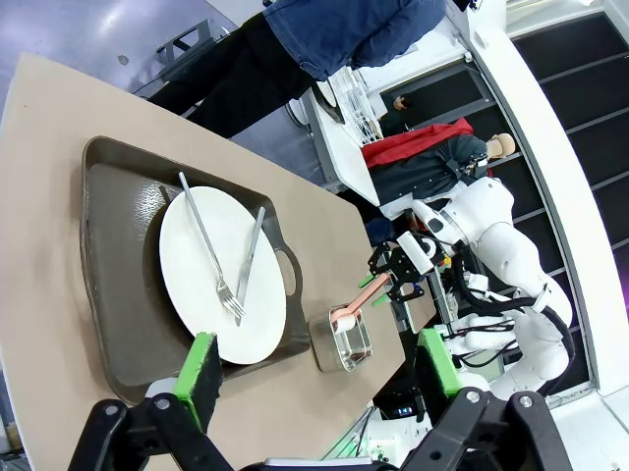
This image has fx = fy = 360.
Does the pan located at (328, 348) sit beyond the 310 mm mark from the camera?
Yes.
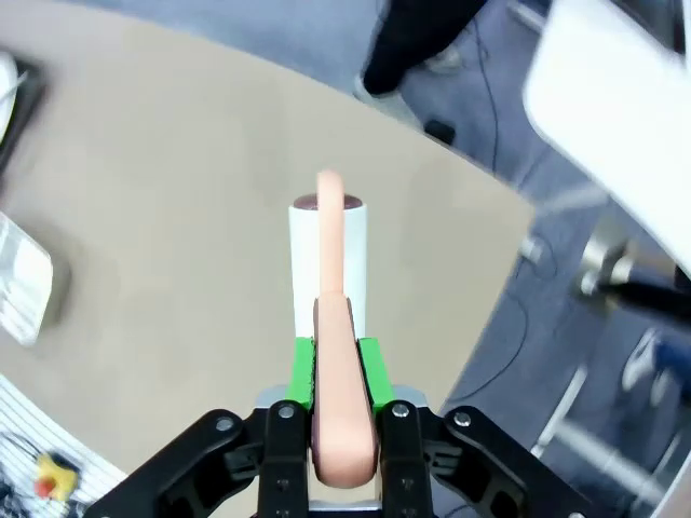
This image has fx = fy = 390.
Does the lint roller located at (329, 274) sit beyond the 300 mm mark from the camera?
No.
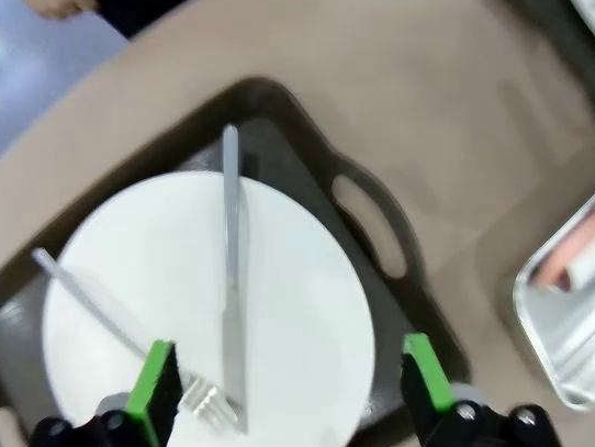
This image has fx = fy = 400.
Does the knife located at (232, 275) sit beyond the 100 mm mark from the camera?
Yes.
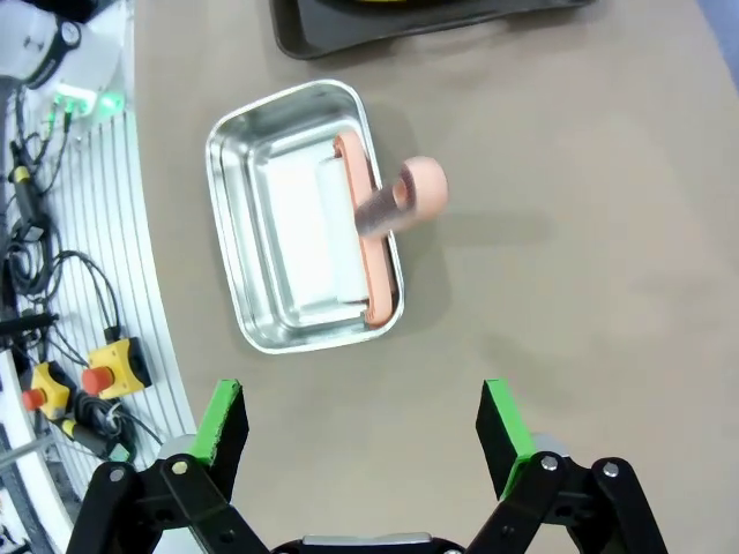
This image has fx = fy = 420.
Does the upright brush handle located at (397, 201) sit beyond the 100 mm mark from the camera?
Yes.
